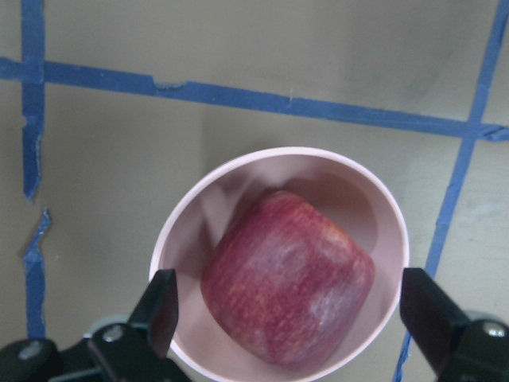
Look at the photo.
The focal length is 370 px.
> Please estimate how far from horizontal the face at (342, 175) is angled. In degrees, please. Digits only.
74
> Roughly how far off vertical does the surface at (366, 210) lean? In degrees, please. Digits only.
22
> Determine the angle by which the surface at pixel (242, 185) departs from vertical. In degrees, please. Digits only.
72
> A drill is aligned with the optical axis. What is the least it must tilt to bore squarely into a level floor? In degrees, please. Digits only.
19
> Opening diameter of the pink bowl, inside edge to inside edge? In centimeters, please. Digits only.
11.2
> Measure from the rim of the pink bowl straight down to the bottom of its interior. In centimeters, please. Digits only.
5.3
